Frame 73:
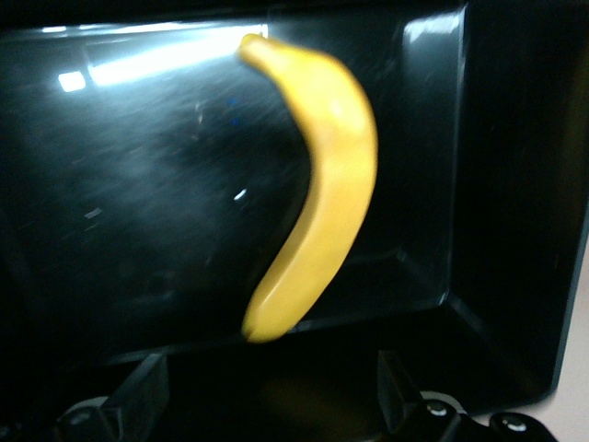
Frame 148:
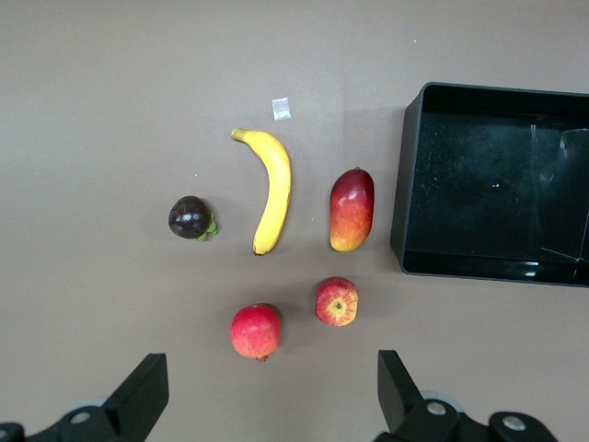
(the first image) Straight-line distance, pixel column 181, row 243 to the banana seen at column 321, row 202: four inches.
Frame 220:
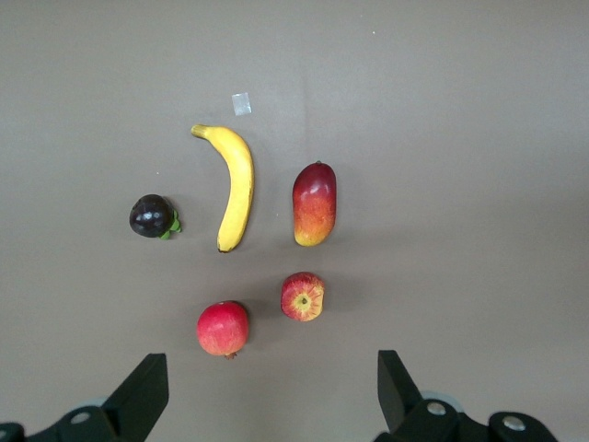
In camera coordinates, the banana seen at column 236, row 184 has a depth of twenty inches.
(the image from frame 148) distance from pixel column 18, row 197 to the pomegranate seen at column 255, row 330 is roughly seventeen inches
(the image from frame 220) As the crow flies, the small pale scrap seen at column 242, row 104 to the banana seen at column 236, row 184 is five inches.
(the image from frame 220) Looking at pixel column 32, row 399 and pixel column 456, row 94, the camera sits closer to pixel column 456, row 94.
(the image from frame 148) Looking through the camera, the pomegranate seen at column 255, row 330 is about twenty inches away.
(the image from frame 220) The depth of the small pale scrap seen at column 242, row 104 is twenty inches.
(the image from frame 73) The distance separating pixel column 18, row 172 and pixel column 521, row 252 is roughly twelve inches.
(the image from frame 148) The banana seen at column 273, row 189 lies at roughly twenty inches from the camera.
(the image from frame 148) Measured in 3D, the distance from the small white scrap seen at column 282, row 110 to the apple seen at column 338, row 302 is twelve inches.
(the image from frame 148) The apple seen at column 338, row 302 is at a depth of twenty inches.
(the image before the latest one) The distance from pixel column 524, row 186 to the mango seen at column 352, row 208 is eleven inches.
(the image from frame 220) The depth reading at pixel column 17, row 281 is twenty-two inches.
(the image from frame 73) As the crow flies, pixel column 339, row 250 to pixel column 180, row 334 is six inches.
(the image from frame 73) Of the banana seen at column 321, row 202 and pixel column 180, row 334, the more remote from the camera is pixel column 180, row 334.
